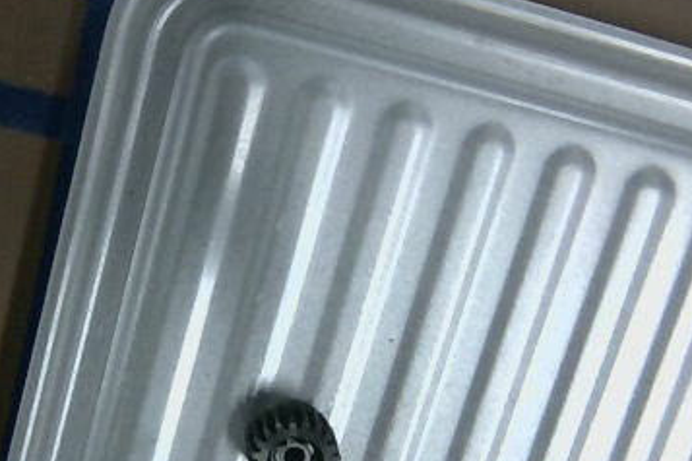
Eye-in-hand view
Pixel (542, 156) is 0 mm above the work surface.
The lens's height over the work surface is 197 mm.
